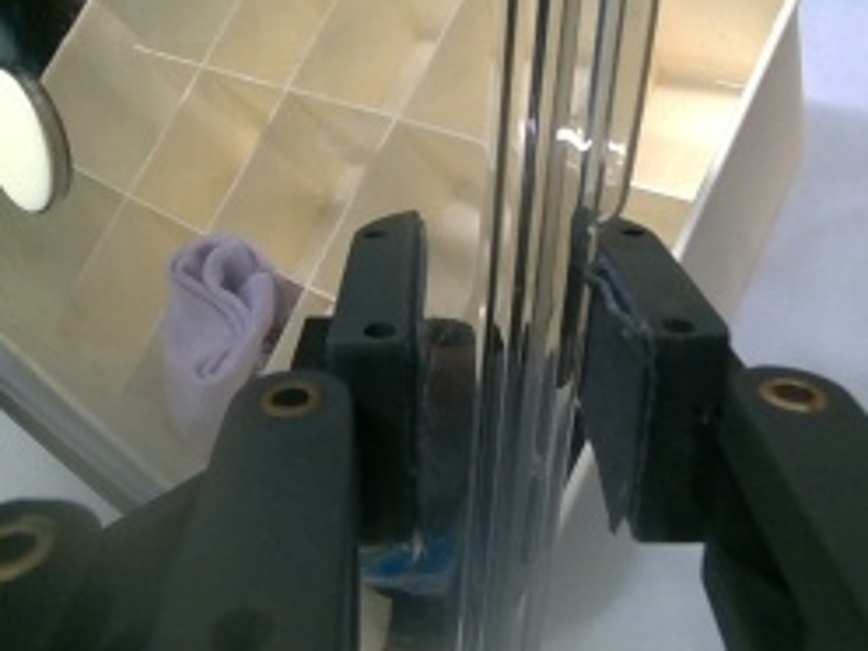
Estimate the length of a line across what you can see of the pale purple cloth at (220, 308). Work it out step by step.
Actual size ≈ 6.0 cm
Edge pixels: (168, 413), (251, 247)
Size in pixels = √((251 − 168)² + (413 − 247)²) = 186 px
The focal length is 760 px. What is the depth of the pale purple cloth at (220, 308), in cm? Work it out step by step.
Depth = focal length × actual size ÷ size in pixels = 760 × 6.0 ÷ 186 = 24.5 cm
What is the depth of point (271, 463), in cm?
6.1
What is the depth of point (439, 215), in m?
0.281
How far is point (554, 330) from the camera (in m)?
0.097
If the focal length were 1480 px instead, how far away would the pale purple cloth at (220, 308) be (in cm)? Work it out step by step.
Depth = focal length × actual size ÷ size in pixels = 1480 × 6.0 ÷ 186 = 47.7 cm
